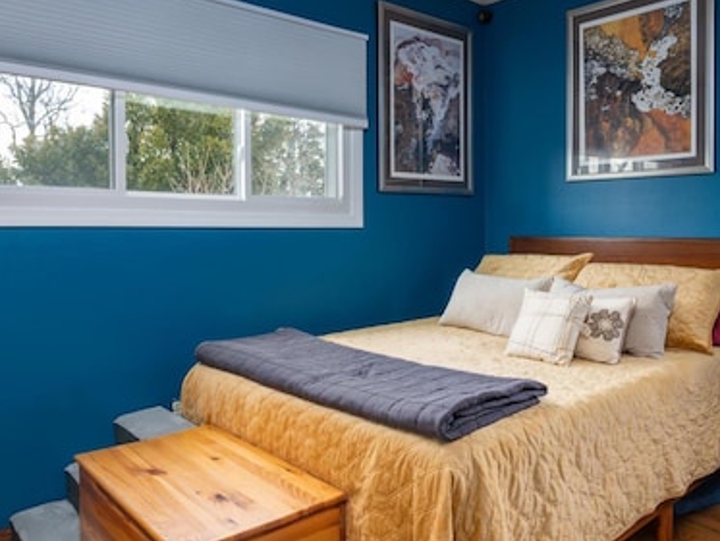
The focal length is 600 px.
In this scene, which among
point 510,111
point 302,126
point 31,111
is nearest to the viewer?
point 31,111

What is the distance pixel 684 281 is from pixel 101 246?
8.44ft

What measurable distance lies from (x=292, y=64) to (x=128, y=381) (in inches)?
66.3

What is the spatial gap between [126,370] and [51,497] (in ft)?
1.78

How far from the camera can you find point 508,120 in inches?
154

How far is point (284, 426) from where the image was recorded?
6.44 feet

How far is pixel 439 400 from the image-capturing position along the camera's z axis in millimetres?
1658

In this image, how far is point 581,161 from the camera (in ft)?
11.4

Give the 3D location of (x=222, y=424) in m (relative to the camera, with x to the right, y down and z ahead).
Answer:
(-0.49, 0.55, 2.29)

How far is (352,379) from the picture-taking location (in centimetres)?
200

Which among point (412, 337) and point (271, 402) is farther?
point (412, 337)

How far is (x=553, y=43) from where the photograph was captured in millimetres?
3593

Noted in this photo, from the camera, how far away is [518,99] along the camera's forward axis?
3.83 m

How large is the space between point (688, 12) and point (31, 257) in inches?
128

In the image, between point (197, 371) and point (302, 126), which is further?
point (302, 126)

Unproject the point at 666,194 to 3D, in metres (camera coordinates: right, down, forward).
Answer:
(1.66, -0.41, 3.10)

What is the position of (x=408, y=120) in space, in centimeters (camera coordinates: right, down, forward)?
(30, -92, 364)

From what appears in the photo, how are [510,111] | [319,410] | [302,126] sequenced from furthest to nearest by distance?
[510,111] → [302,126] → [319,410]

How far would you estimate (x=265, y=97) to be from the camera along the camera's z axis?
2.98m

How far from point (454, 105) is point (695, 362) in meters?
2.24

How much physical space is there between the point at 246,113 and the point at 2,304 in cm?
135

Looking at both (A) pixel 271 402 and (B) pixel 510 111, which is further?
(B) pixel 510 111

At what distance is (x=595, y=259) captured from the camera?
337 cm
